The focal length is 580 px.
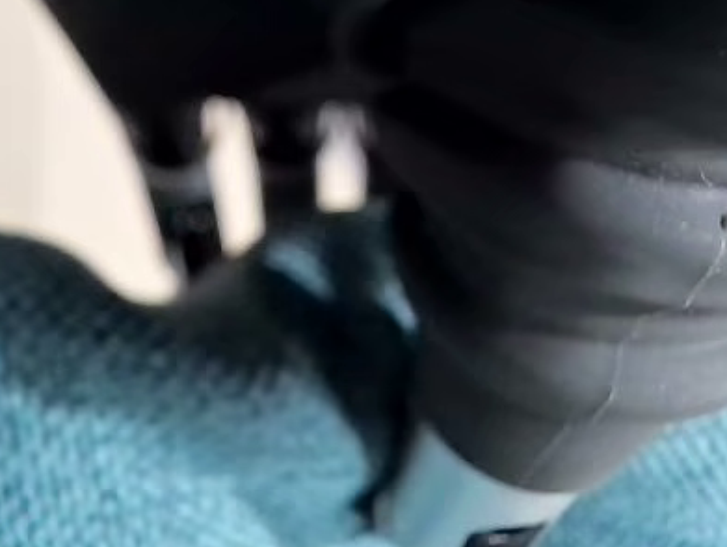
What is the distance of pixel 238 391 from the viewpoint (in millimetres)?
83

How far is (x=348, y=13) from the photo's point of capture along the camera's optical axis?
0.223ft

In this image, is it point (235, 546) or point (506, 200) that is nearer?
point (506, 200)

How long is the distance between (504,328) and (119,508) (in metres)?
0.059

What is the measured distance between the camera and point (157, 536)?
0.079 meters

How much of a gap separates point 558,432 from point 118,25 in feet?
0.262

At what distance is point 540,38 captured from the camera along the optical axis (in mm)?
55

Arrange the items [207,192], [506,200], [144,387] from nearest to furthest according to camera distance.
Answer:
1. [506,200]
2. [144,387]
3. [207,192]

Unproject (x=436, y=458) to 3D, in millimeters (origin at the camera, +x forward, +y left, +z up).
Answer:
(77, -10, -25)

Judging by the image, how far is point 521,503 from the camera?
0.236ft

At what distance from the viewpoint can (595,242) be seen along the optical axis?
5.7 centimetres

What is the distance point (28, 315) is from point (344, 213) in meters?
0.051

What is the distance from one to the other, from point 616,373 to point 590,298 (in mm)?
10

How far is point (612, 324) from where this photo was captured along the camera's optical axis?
0.206 ft

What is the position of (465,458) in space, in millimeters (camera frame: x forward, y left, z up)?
(71, -13, -24)

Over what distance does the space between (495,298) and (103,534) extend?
0.062 meters

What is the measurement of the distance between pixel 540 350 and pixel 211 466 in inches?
1.97

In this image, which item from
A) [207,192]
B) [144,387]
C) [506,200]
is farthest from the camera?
[207,192]

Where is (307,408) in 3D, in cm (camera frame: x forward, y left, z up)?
(8.5, 0.8, -2.0)

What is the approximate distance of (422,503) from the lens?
8.1 cm

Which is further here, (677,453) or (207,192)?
(207,192)

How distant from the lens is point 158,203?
139mm

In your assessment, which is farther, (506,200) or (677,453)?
(677,453)
